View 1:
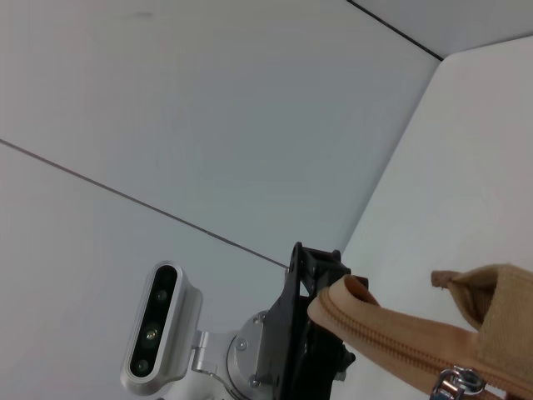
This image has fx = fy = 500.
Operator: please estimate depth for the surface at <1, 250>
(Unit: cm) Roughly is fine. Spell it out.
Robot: Sixty-nine centimetres.
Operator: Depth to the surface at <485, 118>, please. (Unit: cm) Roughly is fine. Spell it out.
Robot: Sixty-one centimetres.
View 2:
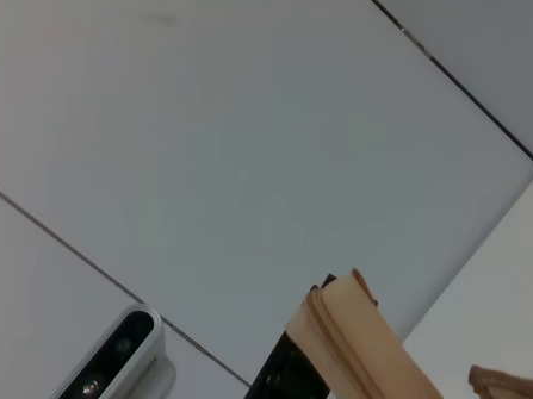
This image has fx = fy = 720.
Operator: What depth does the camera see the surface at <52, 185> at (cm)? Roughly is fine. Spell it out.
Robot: Seventy-two centimetres.
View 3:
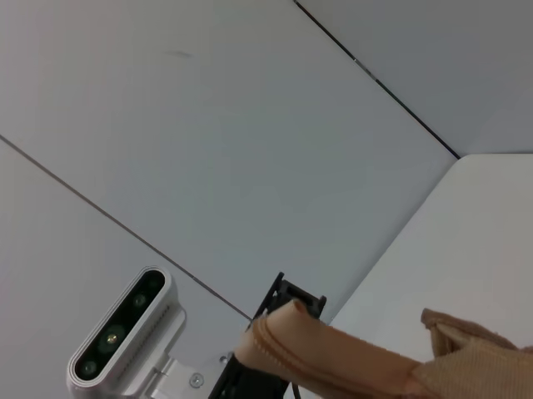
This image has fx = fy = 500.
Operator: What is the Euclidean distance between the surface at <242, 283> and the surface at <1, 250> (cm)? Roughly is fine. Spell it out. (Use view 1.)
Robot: Thirty-four centimetres.
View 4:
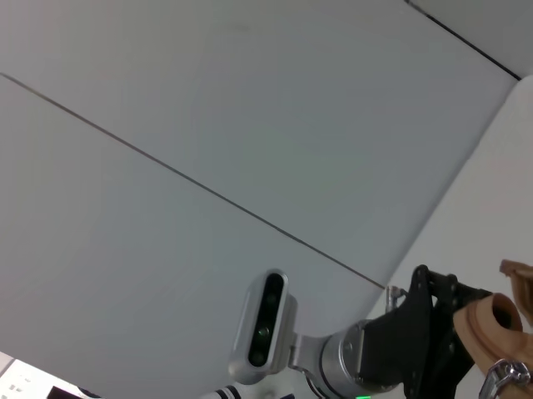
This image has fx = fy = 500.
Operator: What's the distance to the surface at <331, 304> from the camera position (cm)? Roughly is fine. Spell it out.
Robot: Eighty-three centimetres.
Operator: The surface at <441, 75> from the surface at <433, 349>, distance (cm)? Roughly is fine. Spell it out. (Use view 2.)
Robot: Thirty centimetres.
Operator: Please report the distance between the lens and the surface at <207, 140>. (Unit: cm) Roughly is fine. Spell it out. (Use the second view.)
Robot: Seventy-five centimetres.
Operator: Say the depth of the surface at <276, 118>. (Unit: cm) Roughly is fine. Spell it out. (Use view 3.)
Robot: Seventy-three centimetres.
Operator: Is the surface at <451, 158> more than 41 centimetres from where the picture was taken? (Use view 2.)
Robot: Yes.
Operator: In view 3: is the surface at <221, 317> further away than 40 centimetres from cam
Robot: Yes.
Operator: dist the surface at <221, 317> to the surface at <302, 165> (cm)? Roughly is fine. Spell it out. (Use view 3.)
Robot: Twenty-five centimetres.
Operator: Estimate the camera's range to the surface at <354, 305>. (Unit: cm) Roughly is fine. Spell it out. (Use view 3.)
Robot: Seventy-four centimetres.
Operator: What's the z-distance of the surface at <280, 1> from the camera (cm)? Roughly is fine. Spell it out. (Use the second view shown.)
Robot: Seventy-five centimetres.
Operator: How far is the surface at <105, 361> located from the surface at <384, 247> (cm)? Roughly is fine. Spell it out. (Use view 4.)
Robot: Forty-eight centimetres.
